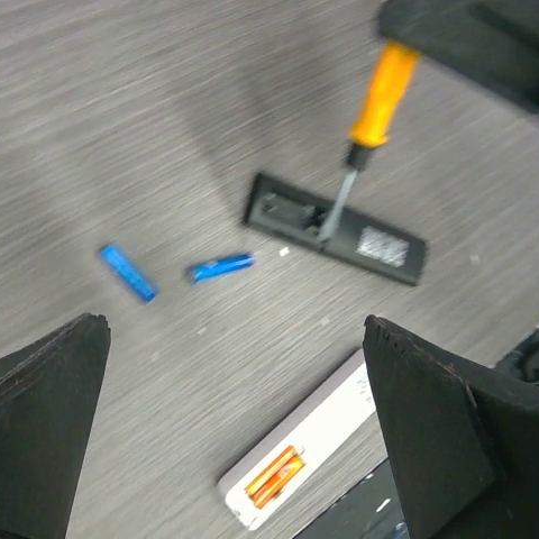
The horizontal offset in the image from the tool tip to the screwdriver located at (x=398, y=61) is 7.1 cm to the right.
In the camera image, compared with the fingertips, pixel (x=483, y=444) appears lower.
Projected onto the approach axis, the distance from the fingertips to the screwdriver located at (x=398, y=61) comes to 11.2 cm.
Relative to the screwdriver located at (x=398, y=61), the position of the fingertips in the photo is lower.
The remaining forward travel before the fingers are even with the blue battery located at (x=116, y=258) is 9.3 cm.
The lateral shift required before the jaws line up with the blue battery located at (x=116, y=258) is 7.3 cm to the left.
